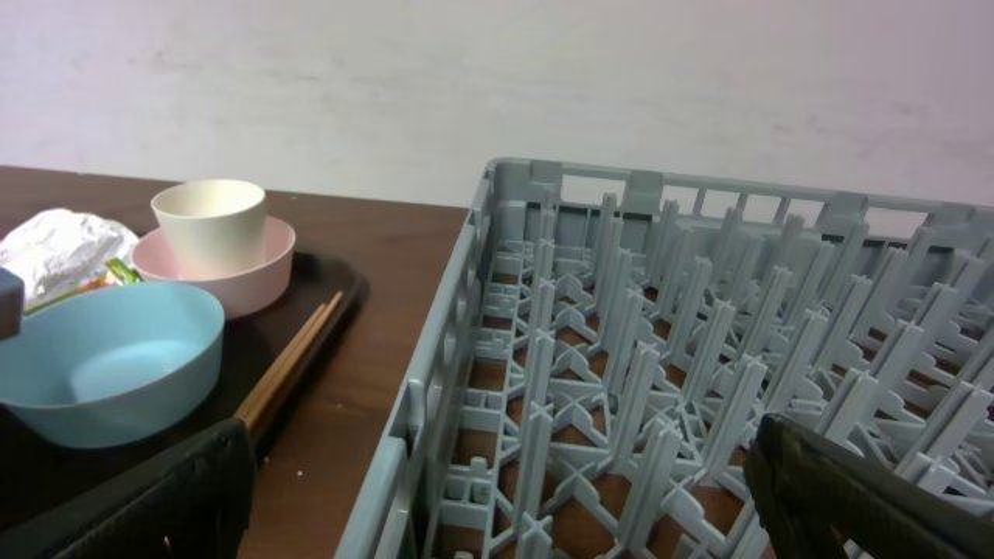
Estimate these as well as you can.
Moving straight along its axis, the tool tip reaches the level of the white napkin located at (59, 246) after 283 millimeters.
From where the picture was taken, the shallow black tray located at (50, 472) is about 263 millimeters away.
The left/right displacement of the shallow black tray relative to the tool tip is 234 millimeters left.
To center on the white napkin, the arm must translate left.
